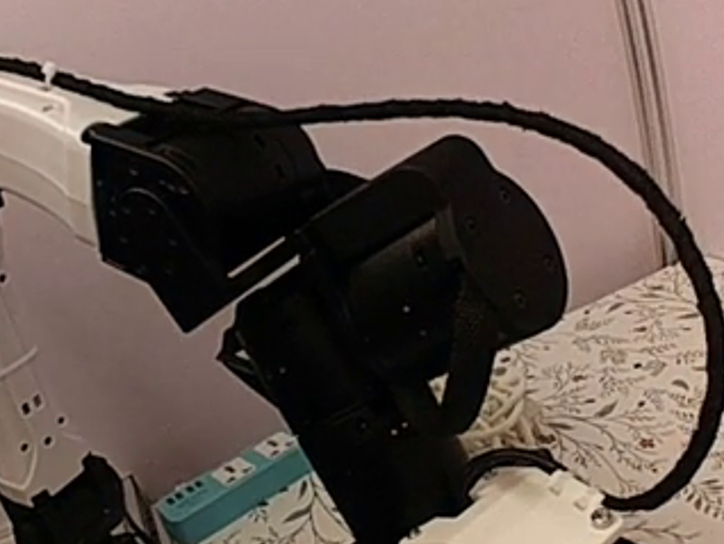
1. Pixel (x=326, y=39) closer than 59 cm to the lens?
No.
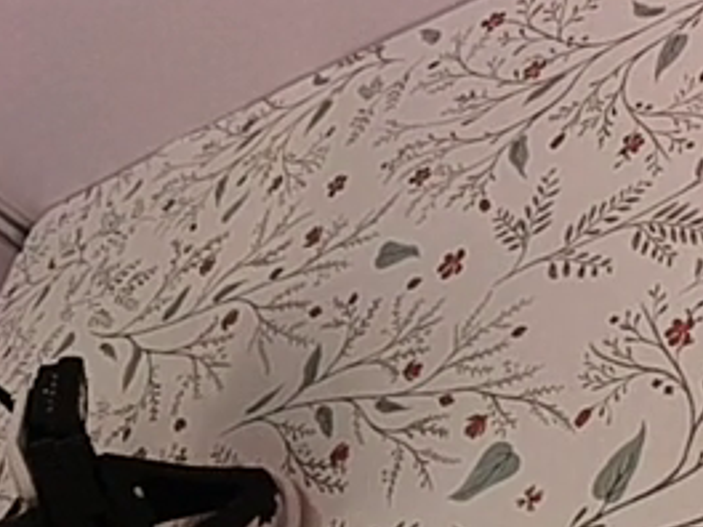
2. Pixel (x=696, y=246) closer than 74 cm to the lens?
Yes.
